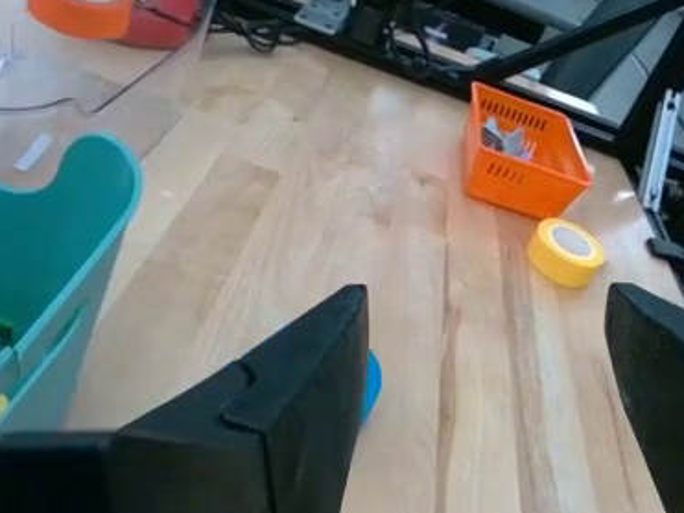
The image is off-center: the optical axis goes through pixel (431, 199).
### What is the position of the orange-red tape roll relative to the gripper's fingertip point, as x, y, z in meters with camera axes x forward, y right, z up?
(0.282, -0.237, 0.139)

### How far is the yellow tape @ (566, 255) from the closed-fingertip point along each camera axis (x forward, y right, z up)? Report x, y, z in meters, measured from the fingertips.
(0.365, 0.098, -0.026)

